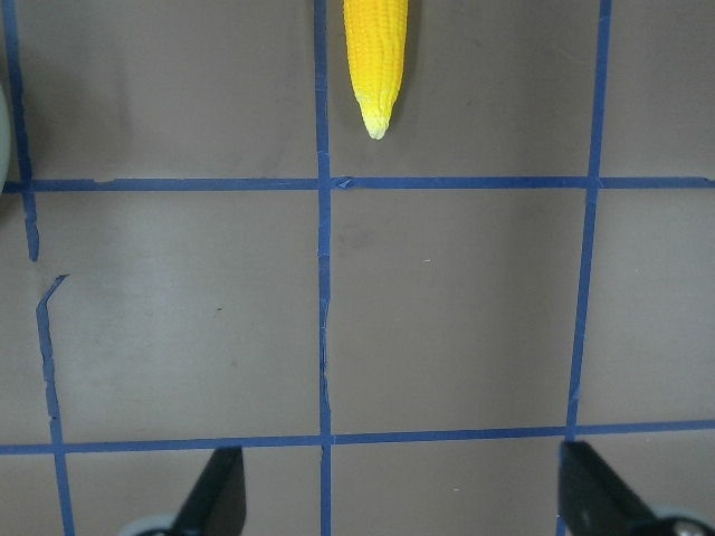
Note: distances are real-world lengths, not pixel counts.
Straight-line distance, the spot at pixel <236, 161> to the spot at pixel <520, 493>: forty-two centimetres.
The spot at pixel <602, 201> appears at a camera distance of forty-six centimetres.
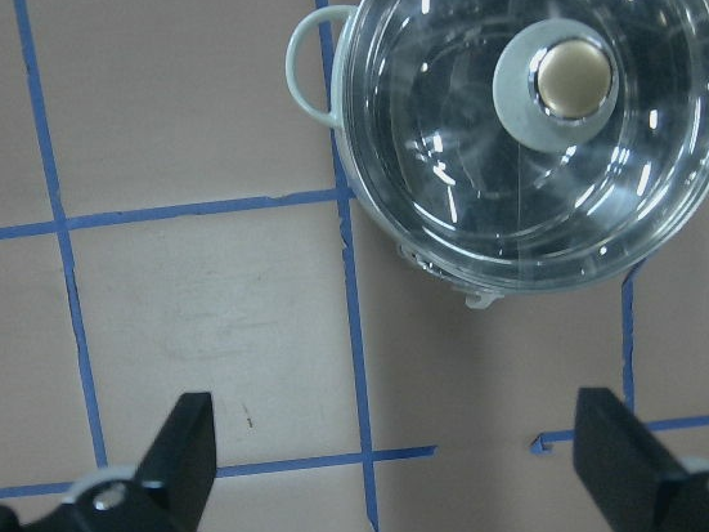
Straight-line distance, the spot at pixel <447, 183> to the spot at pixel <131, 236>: twenty-six centimetres.
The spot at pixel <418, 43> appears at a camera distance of forty-two centimetres.
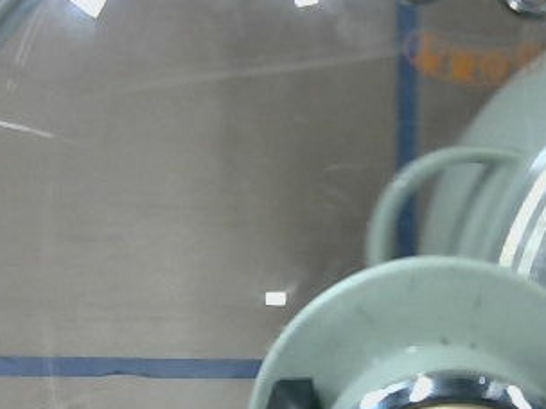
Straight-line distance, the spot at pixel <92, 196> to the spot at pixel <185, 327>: eight centimetres.
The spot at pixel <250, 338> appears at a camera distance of forty-two centimetres.
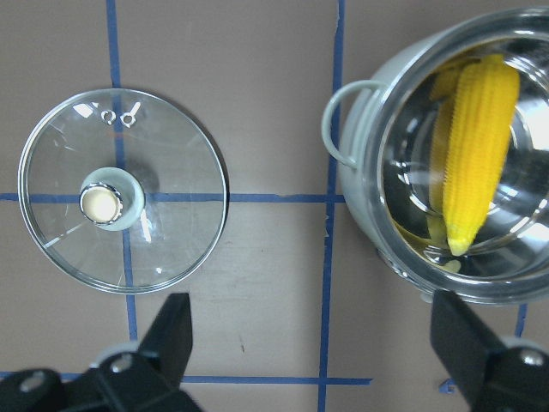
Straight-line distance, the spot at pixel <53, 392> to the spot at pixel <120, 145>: thirty-nine centimetres.
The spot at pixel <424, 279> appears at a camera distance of thirty-four centimetres.
